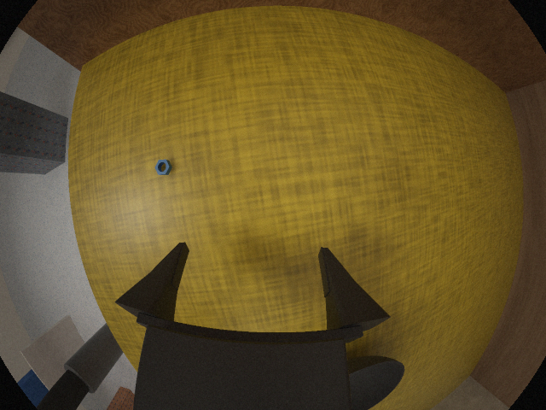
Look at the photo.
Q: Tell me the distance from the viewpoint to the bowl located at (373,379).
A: 17.5 centimeters
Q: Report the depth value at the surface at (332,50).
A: 15.9 centimeters
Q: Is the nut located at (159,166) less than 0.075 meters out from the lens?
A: no
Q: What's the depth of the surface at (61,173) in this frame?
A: 78.8 centimeters
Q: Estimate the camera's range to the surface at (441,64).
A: 17.5 centimeters
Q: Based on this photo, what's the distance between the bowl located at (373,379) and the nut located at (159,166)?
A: 38.2 centimeters
